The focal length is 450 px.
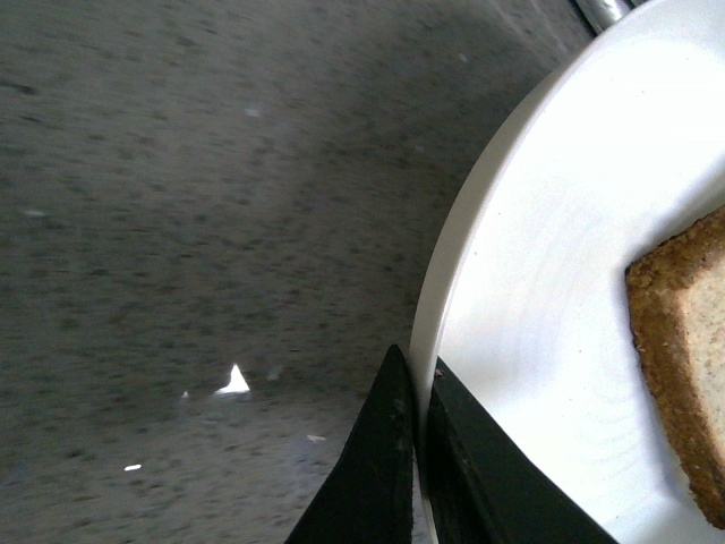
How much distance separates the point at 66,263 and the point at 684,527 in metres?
0.218

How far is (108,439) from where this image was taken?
122mm

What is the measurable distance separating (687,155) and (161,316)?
6.68 inches

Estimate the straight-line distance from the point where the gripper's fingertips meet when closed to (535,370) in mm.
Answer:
47

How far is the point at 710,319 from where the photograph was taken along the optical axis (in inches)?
5.60

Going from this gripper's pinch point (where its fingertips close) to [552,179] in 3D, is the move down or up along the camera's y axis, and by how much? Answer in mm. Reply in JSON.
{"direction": "up", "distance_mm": 45}

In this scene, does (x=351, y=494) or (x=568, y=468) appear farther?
(x=568, y=468)

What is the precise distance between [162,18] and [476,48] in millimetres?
121

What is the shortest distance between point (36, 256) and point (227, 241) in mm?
47

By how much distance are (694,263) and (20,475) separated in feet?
0.655

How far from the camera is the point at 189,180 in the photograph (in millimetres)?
129

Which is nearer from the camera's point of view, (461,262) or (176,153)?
(461,262)

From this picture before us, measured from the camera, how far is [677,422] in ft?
0.505

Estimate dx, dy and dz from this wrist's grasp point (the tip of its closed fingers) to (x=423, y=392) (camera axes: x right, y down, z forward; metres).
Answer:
(0.001, 0.002, -0.019)

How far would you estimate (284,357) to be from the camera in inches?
5.77

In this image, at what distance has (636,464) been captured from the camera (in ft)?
0.509

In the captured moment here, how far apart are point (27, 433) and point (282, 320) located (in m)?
0.072

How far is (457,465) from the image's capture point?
2.67 inches

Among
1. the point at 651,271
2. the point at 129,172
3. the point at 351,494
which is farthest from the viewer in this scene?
the point at 651,271

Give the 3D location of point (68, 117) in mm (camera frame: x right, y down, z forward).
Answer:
(-74, -41, 114)

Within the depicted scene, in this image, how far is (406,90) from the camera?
167 mm

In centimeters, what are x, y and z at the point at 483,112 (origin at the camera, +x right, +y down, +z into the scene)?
(5.1, -6.9, 18.8)

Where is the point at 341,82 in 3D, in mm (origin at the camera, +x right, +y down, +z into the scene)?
(-7, -67, 153)

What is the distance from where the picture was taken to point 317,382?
153 mm

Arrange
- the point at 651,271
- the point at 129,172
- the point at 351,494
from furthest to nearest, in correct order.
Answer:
1. the point at 651,271
2. the point at 129,172
3. the point at 351,494

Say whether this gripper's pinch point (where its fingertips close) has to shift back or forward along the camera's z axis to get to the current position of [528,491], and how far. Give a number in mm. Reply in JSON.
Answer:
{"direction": "back", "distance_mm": 40}
